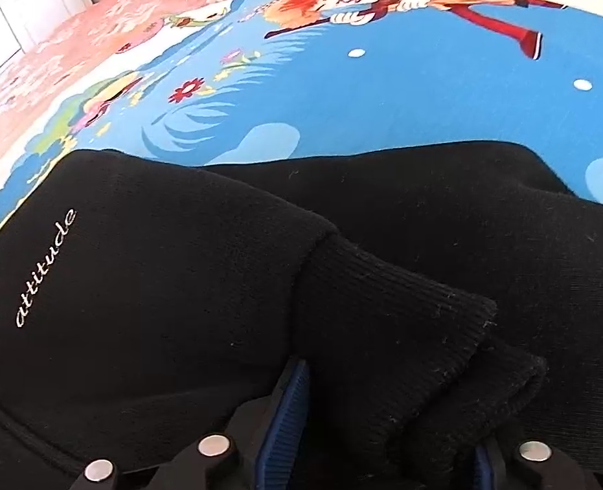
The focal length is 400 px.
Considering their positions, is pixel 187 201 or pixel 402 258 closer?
pixel 402 258

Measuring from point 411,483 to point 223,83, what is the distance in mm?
324

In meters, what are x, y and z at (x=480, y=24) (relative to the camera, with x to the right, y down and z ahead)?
(0.139, -0.190, 0.274)

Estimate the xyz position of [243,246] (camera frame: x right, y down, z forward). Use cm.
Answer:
(-1.9, 0.0, 12.7)

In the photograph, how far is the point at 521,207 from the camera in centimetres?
11.4

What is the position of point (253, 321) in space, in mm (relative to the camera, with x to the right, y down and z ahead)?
(-15, 22, 117)

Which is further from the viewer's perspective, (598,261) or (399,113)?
(399,113)

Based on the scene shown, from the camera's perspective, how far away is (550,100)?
0.20 meters

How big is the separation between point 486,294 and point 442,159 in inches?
2.74

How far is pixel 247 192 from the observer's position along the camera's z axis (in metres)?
0.14

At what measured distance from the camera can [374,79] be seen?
255mm

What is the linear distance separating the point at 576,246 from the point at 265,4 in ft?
1.61

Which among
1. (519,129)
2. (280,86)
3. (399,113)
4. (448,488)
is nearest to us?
(448,488)

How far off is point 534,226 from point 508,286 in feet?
0.08

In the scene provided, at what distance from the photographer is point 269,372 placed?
0.11 metres

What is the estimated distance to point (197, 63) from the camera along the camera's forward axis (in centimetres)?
38.6

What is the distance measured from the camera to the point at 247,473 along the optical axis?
0.229 ft

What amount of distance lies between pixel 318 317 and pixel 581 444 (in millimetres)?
80

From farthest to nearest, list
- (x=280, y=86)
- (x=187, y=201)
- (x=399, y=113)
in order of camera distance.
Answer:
(x=280, y=86) > (x=399, y=113) > (x=187, y=201)

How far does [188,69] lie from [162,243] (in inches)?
12.03

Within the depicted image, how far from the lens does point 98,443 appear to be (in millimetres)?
115

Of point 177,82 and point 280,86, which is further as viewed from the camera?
point 177,82

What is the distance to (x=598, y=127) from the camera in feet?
0.58
